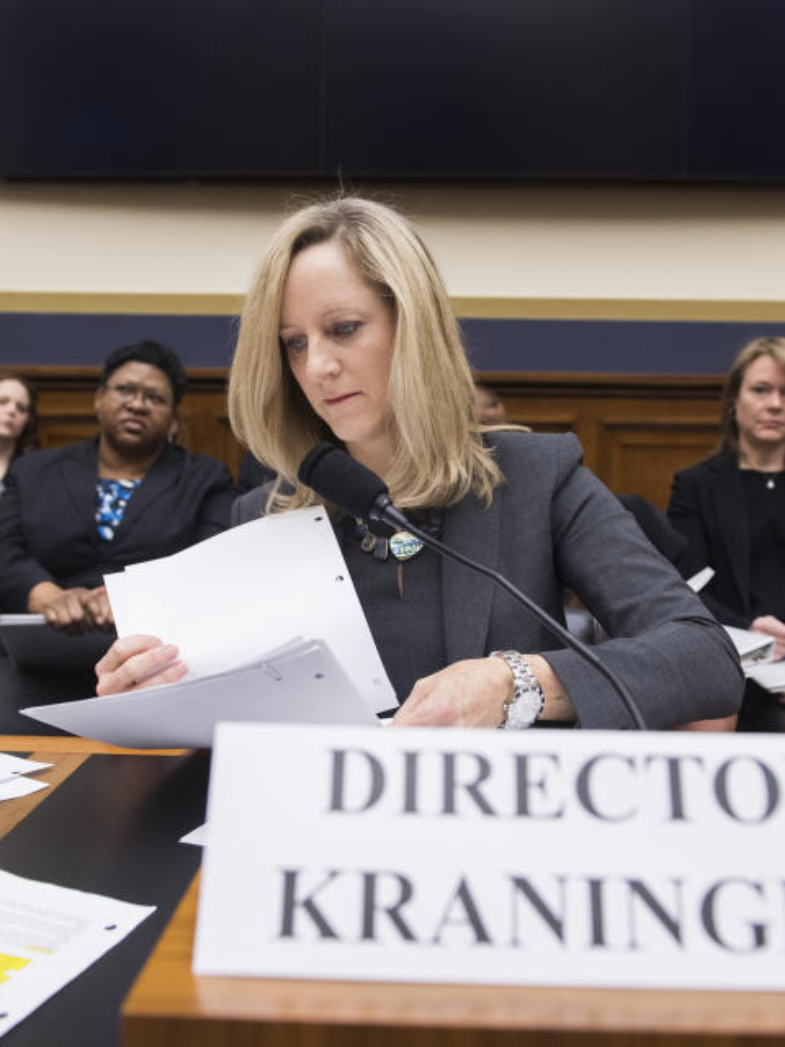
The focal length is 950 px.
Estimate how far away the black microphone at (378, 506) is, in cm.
90.3
